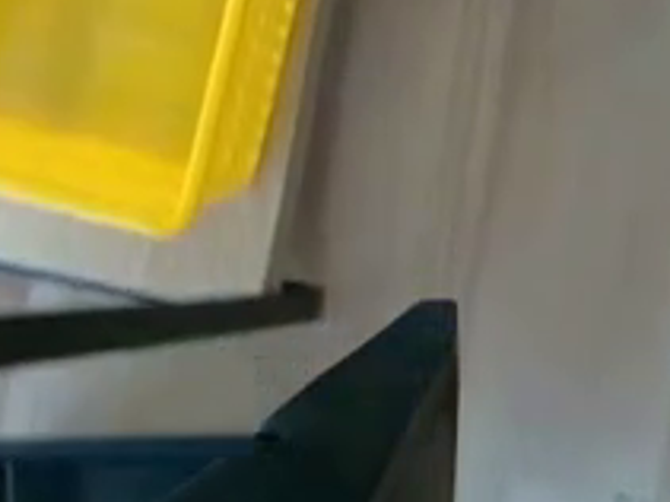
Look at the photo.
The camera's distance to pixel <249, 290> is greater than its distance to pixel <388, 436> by 23.1 centimetres.
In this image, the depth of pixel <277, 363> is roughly 35.0 centimetres.
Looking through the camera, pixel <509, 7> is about 32.1 centimetres away.
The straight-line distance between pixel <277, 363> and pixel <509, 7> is 13.8 centimetres.
